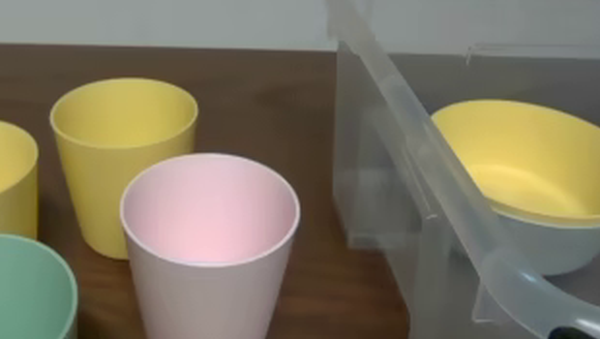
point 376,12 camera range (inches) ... 14.5
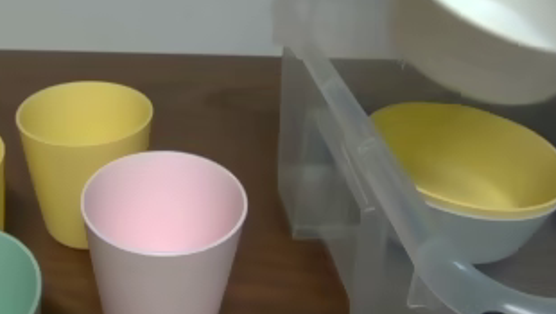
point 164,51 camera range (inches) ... 23.0
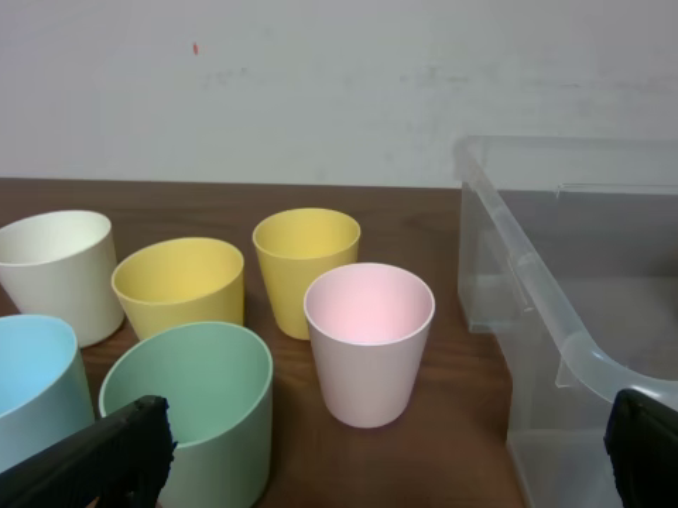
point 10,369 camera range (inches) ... 10.5
